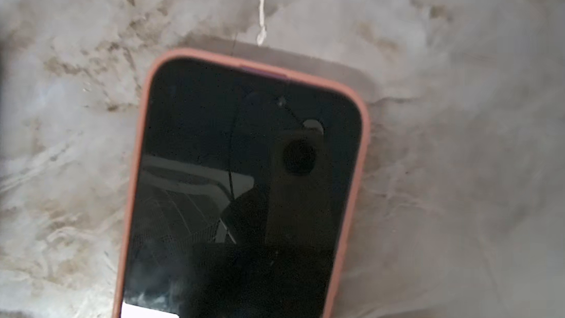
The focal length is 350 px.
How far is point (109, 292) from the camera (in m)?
0.130
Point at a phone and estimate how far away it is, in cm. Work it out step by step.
Pixel: (253, 134)
Edges: (121, 261), (330, 306)
Size in pixels = sqrt((330 - 121)^2 + (306 - 261)^2) = 214 px
Real size ≈ 7.3 cm
Distance = focal length * real size / size in pixels = 350 * 7.3 / 214 = 11.9 cm
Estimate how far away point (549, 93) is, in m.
0.120
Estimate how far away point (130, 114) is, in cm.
12.2
